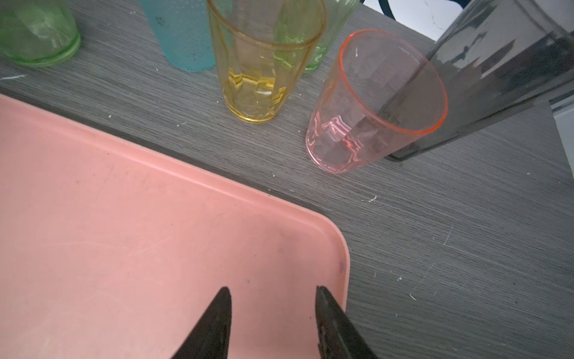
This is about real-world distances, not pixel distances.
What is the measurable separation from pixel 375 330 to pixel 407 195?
5.10 inches

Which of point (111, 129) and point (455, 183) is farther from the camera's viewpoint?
point (455, 183)

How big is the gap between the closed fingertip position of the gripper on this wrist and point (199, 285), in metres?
0.080

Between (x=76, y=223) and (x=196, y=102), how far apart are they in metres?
0.133

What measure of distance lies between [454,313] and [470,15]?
0.746ft

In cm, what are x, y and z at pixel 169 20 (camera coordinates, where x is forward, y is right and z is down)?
(16.0, -8.4, -12.0)

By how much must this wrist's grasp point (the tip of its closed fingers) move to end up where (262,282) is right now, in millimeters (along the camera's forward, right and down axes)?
(63, -10, 24)

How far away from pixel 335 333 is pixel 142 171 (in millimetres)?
171

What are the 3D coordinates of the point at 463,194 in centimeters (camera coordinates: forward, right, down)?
(23.9, 22.4, 1.5)

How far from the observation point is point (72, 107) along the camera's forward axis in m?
0.172

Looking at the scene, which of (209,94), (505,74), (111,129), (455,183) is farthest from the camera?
(455,183)

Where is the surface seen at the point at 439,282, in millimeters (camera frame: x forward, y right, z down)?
(193, 159, 92)

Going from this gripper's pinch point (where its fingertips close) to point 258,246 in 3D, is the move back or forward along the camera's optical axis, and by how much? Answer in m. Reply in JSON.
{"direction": "forward", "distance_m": 0.072}

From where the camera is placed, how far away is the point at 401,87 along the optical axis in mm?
172

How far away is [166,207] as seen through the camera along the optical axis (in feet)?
0.527

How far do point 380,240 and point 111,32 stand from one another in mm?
333

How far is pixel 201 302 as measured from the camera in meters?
0.145

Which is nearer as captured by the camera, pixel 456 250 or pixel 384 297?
pixel 384 297

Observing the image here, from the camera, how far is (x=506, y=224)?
0.781 feet

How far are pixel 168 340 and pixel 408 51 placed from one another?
0.851ft

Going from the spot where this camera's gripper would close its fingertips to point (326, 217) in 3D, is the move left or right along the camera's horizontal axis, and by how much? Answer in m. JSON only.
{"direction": "right", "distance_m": 0.045}

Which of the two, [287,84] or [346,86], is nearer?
[346,86]

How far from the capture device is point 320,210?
0.627 ft

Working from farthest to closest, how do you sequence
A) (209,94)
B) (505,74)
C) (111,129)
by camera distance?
1. (209,94)
2. (111,129)
3. (505,74)

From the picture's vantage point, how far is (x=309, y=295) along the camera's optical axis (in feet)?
0.532

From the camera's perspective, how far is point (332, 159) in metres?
0.181

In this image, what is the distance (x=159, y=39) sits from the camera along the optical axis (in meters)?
0.184
